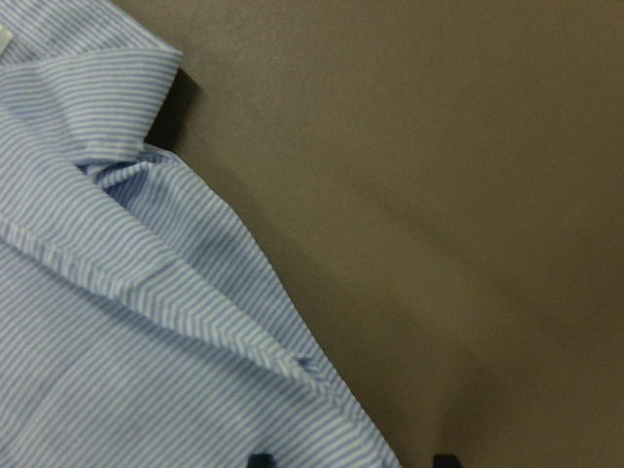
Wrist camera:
depth reading for point 576,349 = 16 centimetres
estimated depth of point 308,208 = 17 centimetres
point 217,382 depth value = 15 centimetres
point 96,331 distance to camera = 16 centimetres
